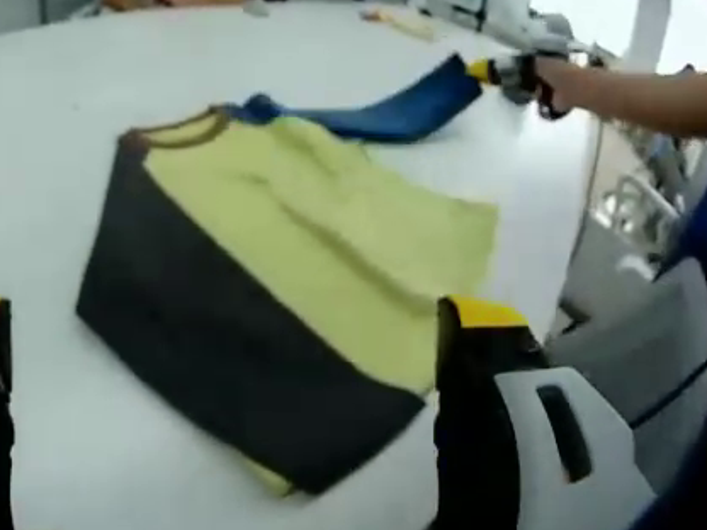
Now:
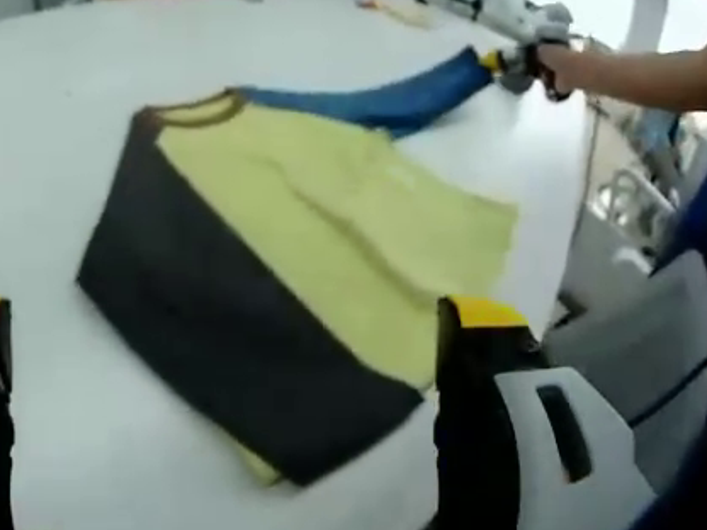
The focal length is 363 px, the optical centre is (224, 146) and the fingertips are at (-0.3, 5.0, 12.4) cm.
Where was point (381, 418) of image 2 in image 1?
[382, 423]
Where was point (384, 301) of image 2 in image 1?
[379, 310]
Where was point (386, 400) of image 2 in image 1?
[386, 403]
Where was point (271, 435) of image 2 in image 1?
[273, 444]
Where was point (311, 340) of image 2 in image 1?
[307, 348]
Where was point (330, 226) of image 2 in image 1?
[320, 240]
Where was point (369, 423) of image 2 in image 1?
[370, 428]
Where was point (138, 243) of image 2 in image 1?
[132, 267]
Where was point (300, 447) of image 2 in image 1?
[304, 456]
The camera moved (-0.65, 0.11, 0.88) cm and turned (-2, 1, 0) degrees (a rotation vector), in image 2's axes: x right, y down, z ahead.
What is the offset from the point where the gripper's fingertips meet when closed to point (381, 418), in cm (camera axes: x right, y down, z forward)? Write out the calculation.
Same point in image 1: (382, 423)
Lens distortion: too large to triangulate
Depth ≈ 16.1 cm
Right of the camera ≈ 9.7 cm
Down from the camera ≈ 16.9 cm
From the fingertips = (right, down, depth) − fingertips = (9.7, 16.9, 16.1) − (-0.3, 5.0, 12.4) = (10.0, 11.9, 3.7) cm
Between the fingers? no
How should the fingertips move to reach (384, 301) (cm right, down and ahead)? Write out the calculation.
Same point in image 1: (379, 310)
Lens distortion: noticeable, but triangulation still works here
Corrected for the turn = (379, 310) rotated by (2, -1, 0) degrees = (369, 294)
Shift in x = 369 − 384 = -15 px
Pixels from centre = 369 − 224 = 145 px
Depth = (focal length × move right − pixels from centre × move ahead) ÷ shift = (363 × (-0.65) − 145 × 0.88) ÷ (-15) = (-235.95 − 127.6) ÷ (-15) = -363.55 ÷ (-15) = 24.2 cm
Right of the camera ≈ 12.3 cm
Down from the camera ≈ 12.1 cm
From the fingertips = (right, down, depth) − fingertips = (12.3, 12.1, 24.2) − (-0.3, 5.0, 12.4) = (12.6, 7.1, 11.8) cm
Between the fingers? no
